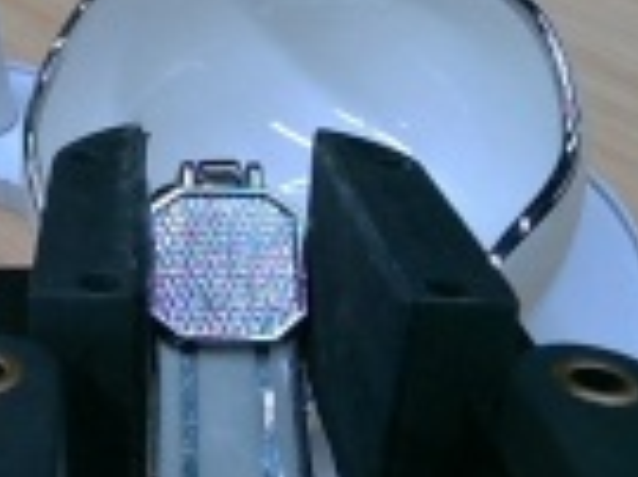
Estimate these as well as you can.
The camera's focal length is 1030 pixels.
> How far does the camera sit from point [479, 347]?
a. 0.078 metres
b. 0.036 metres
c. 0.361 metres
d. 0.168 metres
a
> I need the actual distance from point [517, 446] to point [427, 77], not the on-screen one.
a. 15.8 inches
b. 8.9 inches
b
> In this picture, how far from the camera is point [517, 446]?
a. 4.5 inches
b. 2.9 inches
b
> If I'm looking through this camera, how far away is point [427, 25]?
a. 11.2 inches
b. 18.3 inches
a
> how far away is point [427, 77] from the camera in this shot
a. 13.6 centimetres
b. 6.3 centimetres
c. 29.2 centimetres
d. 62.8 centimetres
c
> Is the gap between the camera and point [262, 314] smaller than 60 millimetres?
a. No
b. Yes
a
